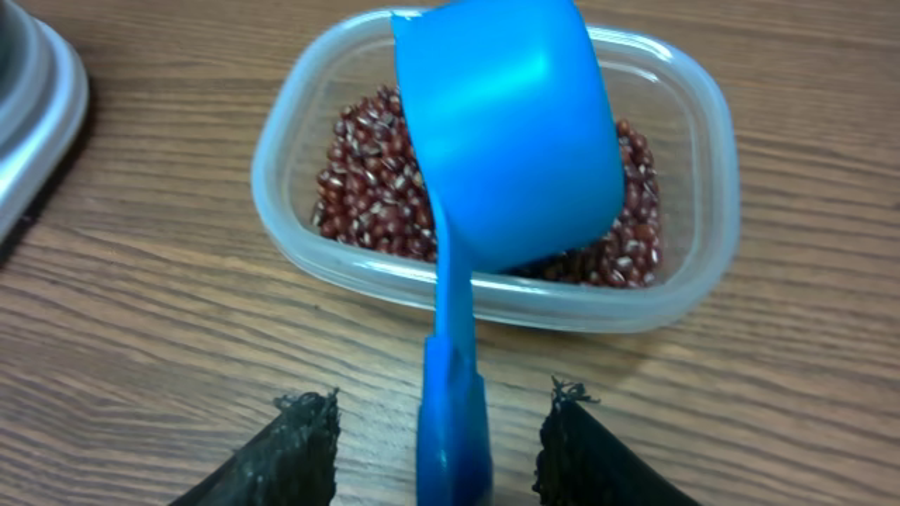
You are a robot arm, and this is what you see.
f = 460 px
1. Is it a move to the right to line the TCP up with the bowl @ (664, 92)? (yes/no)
yes
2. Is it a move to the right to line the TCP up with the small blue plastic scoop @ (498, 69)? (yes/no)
yes
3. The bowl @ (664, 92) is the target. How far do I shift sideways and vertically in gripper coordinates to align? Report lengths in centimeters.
right 8.2 and up 5.5
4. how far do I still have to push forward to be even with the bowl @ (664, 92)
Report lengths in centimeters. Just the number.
10.9
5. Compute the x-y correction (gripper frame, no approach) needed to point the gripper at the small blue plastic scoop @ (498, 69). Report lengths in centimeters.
right 1.3 and up 6.5
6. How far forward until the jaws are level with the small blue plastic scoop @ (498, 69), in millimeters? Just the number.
52
